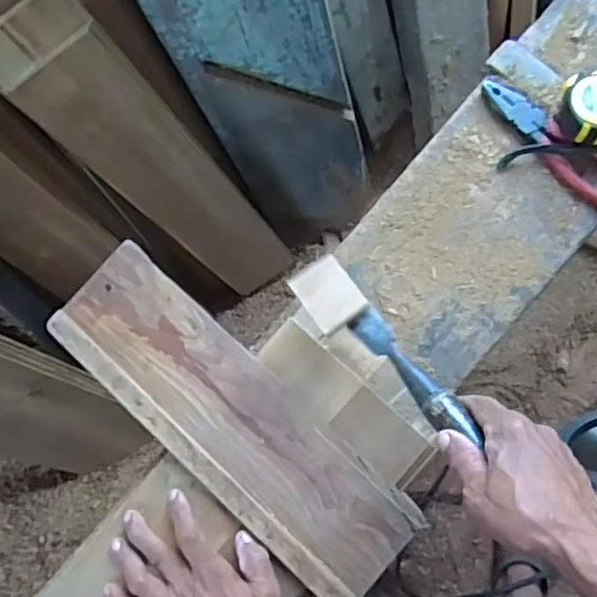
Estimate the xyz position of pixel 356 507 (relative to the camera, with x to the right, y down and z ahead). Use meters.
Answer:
(0.054, 0.192, 0.588)

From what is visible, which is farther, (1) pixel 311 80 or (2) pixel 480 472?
(1) pixel 311 80

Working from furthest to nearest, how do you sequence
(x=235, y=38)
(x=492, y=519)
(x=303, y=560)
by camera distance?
(x=235, y=38) → (x=303, y=560) → (x=492, y=519)

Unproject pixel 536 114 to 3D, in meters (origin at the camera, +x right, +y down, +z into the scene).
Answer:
(0.241, -0.186, 0.633)

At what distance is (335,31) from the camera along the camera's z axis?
0.898m

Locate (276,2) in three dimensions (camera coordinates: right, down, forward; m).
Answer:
(-0.025, -0.331, 0.712)

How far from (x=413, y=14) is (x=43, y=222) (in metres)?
0.560

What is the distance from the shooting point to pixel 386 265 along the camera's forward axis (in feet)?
2.127

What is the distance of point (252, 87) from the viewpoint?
0.835 metres

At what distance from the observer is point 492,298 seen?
24.73 inches

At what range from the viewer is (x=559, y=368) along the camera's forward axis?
1156 mm

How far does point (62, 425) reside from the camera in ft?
3.763

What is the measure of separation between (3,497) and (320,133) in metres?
0.807

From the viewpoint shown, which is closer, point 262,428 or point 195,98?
point 262,428

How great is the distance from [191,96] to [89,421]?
0.633 m

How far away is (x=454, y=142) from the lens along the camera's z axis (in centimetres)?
65.3

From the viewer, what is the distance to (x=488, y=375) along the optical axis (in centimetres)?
118.1

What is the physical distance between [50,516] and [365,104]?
0.871 m

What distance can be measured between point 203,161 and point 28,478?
65.9 cm

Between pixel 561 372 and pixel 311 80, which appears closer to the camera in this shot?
pixel 311 80

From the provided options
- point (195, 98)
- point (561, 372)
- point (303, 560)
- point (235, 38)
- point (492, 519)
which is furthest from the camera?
point (561, 372)

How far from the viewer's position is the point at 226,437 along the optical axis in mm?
609

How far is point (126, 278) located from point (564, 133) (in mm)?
455
